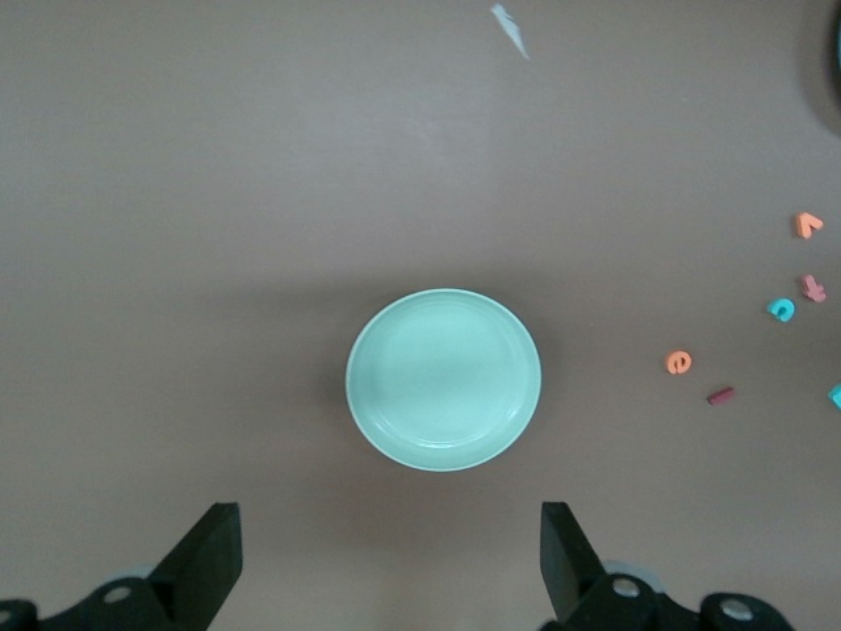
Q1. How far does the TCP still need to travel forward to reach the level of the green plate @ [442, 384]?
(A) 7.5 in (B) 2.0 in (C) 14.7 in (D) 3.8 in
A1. C

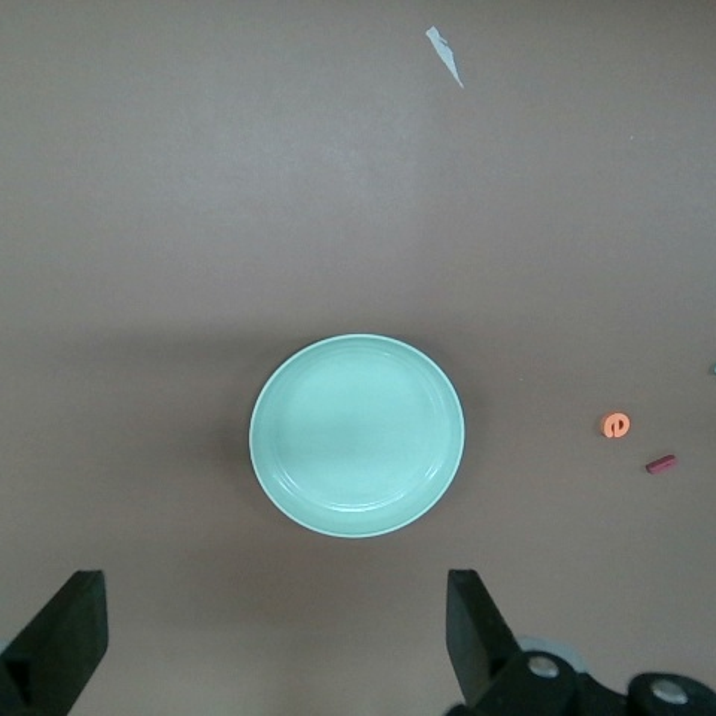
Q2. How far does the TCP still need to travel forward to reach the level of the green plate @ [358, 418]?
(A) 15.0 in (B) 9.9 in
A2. A

